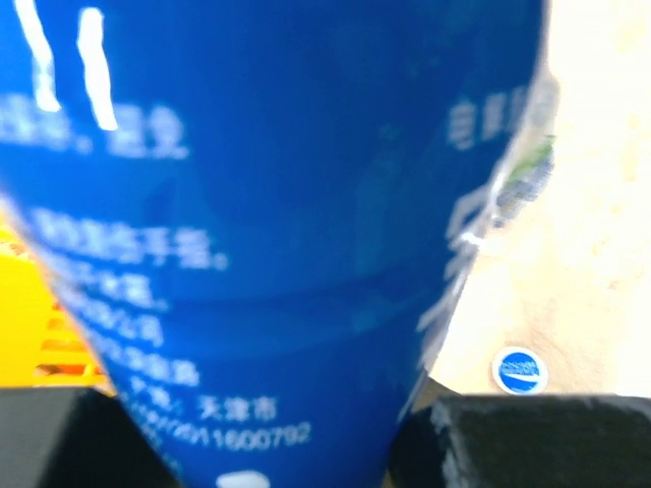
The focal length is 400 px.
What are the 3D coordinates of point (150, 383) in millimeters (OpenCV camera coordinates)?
(-25, 19, 53)

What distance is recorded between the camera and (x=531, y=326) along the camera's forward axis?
10.16 inches

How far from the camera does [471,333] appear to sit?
10.71 inches

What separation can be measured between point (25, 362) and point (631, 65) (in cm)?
47.1

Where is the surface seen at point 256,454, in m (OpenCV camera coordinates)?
(-0.011, 0.030, 0.056)

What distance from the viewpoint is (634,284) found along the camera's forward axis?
0.790ft

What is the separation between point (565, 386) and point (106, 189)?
0.909 feet

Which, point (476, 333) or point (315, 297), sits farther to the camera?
point (476, 333)

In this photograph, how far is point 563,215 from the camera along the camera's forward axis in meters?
0.27

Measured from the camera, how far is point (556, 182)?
27.4cm

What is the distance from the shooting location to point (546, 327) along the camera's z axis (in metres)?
0.25

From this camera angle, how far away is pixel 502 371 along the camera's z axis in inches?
9.86

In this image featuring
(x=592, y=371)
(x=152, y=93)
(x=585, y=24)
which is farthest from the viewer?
(x=585, y=24)

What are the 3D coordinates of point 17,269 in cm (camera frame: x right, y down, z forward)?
(-21.3, 1.5, 26.5)

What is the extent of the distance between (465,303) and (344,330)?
0.812 ft

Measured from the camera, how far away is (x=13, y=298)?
0.866 ft

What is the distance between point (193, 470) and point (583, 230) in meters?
0.28

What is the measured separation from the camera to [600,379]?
0.774 feet

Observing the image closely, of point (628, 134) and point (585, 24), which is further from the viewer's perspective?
point (585, 24)

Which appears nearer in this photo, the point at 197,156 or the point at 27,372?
the point at 197,156

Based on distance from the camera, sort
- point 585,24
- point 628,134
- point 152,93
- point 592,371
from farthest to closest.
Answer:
point 585,24 > point 628,134 > point 592,371 > point 152,93

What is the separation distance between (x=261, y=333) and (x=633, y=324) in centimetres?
27.0

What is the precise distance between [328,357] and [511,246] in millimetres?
258
